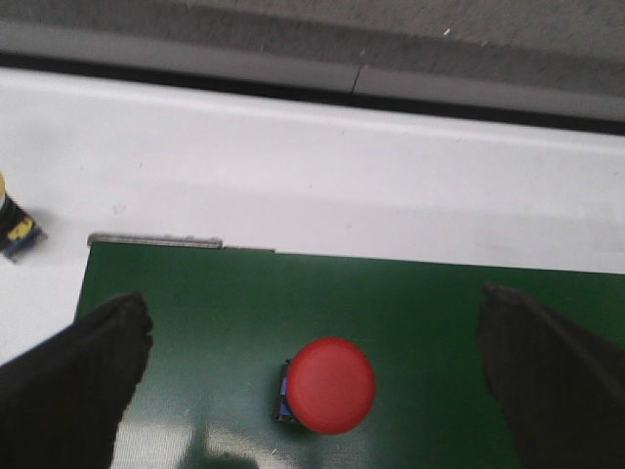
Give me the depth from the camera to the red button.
roughly 0.188 meters
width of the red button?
roughly 0.035 meters
